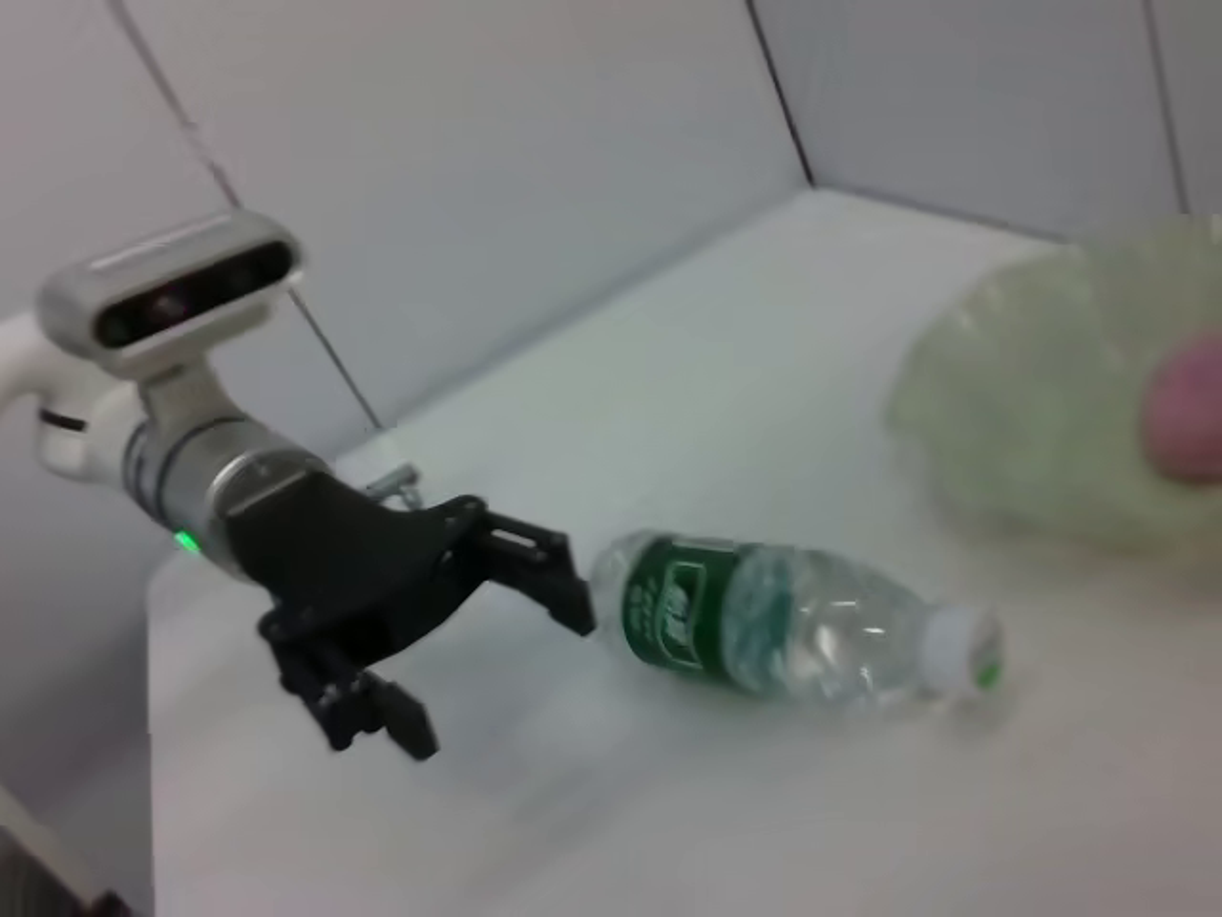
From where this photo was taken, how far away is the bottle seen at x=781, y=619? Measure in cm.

about 44.3 cm

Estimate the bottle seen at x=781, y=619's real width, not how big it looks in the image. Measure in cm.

about 5.9 cm

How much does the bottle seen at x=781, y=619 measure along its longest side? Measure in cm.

about 16.0 cm

